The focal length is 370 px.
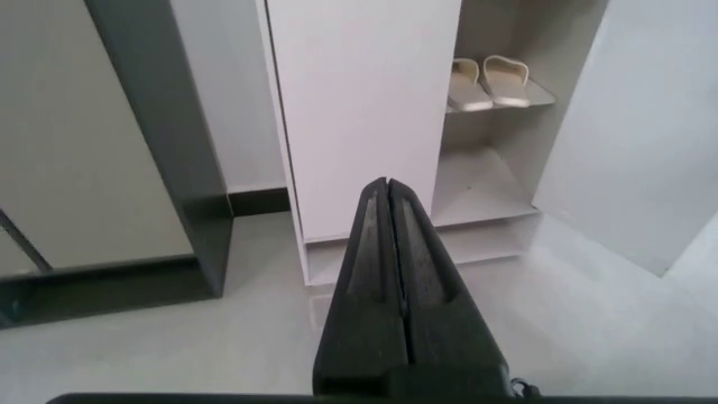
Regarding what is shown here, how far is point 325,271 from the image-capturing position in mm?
691

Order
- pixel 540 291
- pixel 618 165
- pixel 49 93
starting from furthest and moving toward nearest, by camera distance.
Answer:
1. pixel 540 291
2. pixel 618 165
3. pixel 49 93

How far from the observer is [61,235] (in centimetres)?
52.0

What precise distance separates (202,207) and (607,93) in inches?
24.97

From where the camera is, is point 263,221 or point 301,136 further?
point 263,221

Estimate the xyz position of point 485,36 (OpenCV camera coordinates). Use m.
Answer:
(0.234, -0.312, 0.670)

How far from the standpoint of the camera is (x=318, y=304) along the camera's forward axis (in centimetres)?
65.7

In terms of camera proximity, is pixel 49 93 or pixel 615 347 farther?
pixel 615 347

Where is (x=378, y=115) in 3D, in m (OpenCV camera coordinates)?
(0.027, -0.119, 0.479)

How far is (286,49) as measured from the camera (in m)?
0.410

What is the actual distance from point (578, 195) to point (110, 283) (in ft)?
2.622

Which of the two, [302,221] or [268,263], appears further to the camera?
[268,263]

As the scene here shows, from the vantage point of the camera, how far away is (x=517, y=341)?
0.599 metres

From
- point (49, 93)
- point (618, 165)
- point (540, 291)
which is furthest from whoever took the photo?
point (540, 291)

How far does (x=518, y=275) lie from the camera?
700mm

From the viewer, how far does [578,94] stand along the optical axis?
1.711ft

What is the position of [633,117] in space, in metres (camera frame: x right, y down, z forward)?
(0.358, -0.116, 0.473)

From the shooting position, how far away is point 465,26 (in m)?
0.657

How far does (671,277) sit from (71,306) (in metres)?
1.102

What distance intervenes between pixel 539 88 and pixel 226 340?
26.14 inches

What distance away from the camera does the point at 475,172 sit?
73.0cm

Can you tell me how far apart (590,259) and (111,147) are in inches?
33.03

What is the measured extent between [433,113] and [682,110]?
0.950ft
